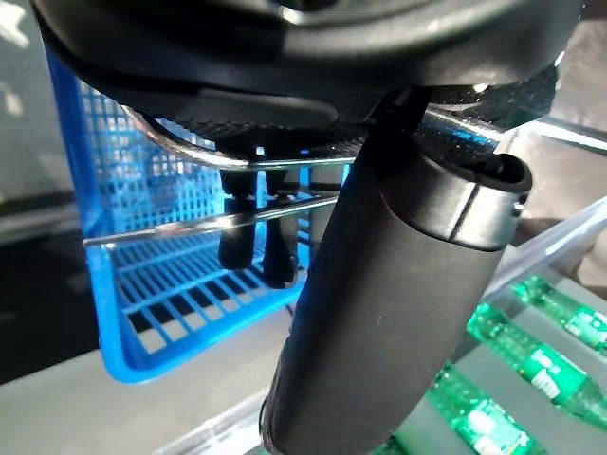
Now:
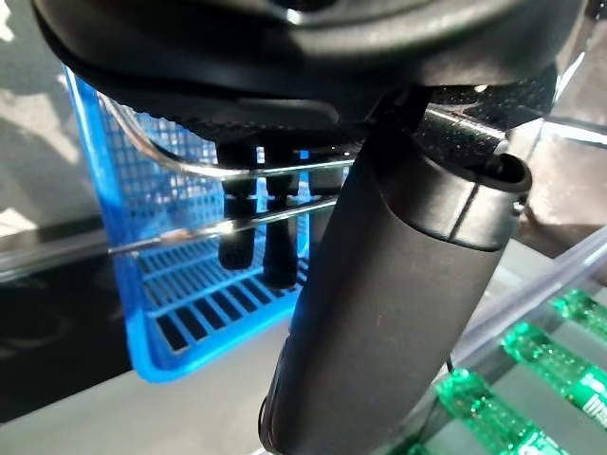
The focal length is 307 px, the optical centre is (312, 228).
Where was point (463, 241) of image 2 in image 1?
on the gripper
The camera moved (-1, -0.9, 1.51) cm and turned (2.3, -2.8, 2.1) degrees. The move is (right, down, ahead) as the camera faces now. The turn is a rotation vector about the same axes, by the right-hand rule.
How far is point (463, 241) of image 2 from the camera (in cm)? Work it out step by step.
Match in image 1: it moves with the camera, so can't triangulate
Estimated depth ≈ 6.3 cm
